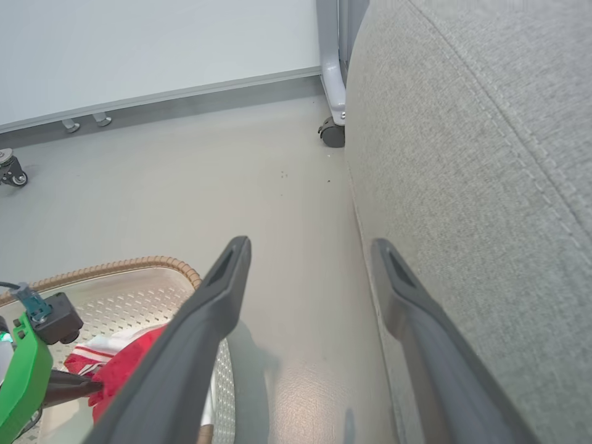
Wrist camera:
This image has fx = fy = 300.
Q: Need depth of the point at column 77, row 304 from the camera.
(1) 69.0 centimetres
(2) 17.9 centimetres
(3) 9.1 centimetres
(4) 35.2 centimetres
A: 4
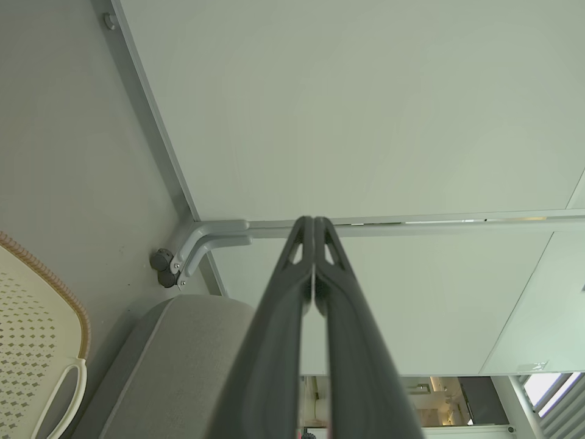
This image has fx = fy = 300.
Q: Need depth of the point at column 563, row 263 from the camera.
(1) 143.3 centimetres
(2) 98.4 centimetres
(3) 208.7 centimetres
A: 2
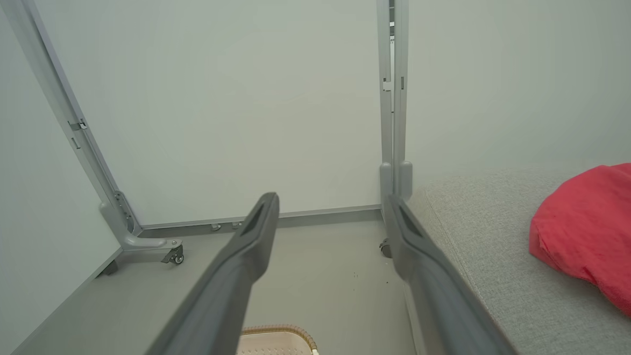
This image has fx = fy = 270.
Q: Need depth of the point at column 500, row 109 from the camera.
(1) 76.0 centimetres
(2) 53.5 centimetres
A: 1
